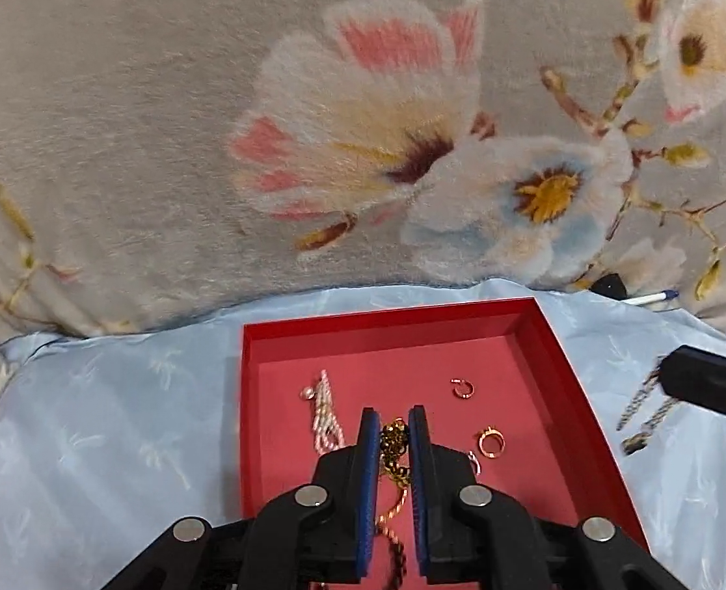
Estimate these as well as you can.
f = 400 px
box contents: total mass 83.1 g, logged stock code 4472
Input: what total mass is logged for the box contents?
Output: 83.1 g
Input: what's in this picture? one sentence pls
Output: A black gripper is reaching over an open red box with jewellery in it, set on light blue fabric in front of a grey floral cloth.
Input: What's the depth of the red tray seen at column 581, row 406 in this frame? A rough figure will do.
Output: About 25 centimeters.
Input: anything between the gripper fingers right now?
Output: a dark and gold chain-like piece of jewellery
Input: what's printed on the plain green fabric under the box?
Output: it's light blue, not green, with a faint leafy pattern
